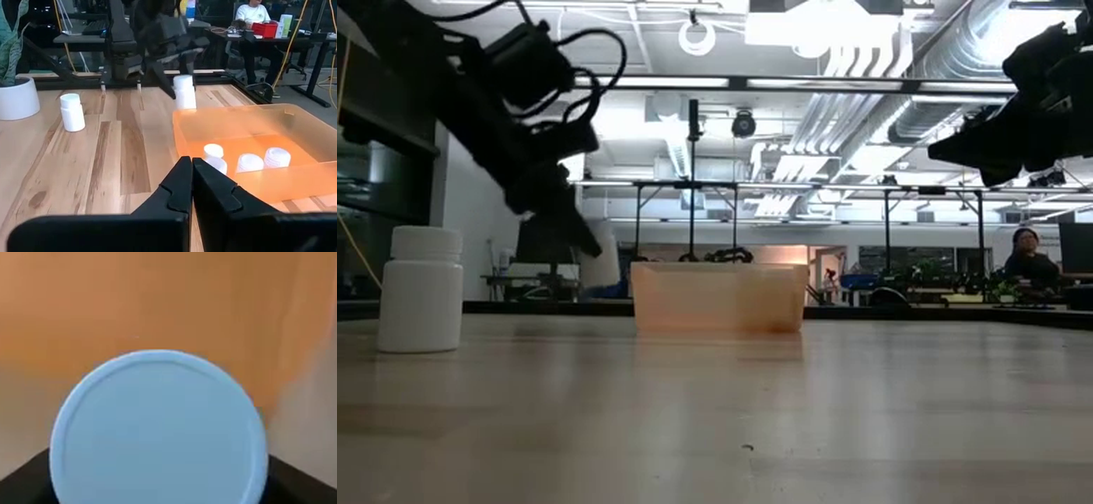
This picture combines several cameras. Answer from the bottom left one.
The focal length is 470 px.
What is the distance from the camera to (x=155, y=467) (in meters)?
0.08

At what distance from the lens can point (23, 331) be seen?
0.17m

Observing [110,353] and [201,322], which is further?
[201,322]

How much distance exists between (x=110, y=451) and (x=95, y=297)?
165 millimetres

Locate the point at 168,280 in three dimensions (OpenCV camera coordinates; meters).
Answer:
(-0.001, -0.048, 0.232)

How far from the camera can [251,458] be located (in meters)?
0.08

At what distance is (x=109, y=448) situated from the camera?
77 millimetres

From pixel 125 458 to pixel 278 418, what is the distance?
5.14 inches

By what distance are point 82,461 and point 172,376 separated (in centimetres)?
2.1

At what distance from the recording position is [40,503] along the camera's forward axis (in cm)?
7.8

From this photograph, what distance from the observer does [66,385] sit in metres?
0.21

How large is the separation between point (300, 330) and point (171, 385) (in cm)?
14.6

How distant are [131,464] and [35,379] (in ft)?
0.48

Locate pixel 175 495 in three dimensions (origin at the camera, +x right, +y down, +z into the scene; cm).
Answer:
(0.1, 1.9, 7.6)

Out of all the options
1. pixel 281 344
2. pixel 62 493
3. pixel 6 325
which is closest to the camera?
pixel 62 493

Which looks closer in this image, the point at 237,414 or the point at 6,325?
the point at 237,414

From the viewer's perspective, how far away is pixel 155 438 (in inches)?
3.08

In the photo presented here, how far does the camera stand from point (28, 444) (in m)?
0.20

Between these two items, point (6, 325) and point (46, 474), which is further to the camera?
point (6, 325)

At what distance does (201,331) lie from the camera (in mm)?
217

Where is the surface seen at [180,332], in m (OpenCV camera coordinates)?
(0.005, -0.021, 0.218)

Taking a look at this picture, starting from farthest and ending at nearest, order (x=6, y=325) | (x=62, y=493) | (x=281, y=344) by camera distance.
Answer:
(x=281, y=344) > (x=6, y=325) > (x=62, y=493)
